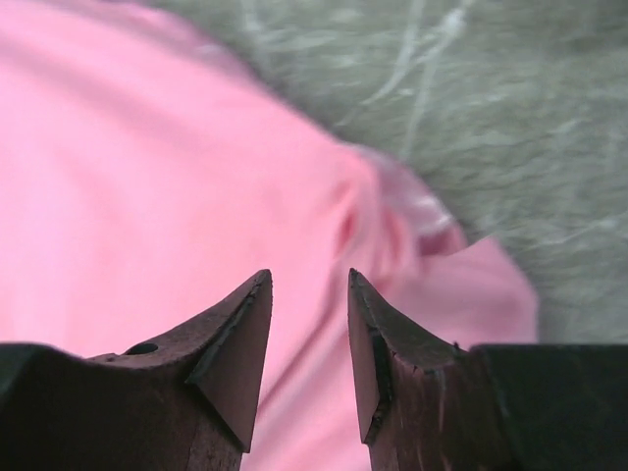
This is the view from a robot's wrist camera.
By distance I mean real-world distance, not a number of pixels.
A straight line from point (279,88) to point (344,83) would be 5.3 centimetres long.
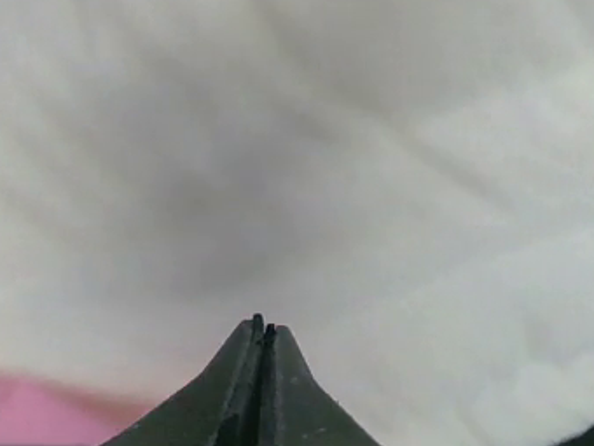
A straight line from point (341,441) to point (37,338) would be 18.5 centimetres long.
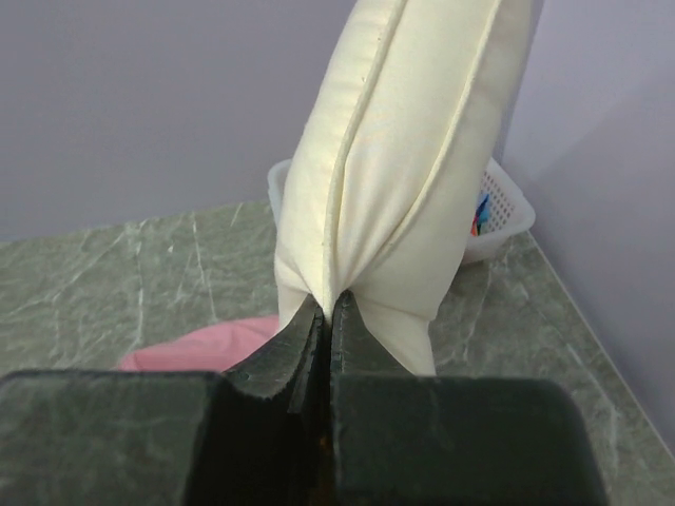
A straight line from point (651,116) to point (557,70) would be 18.4 centimetres long.
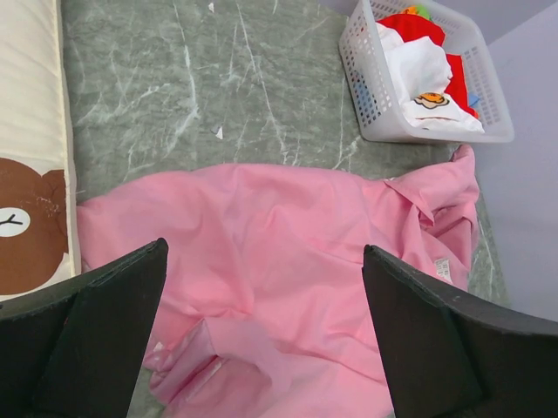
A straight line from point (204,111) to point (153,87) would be 6.5 centimetres long.
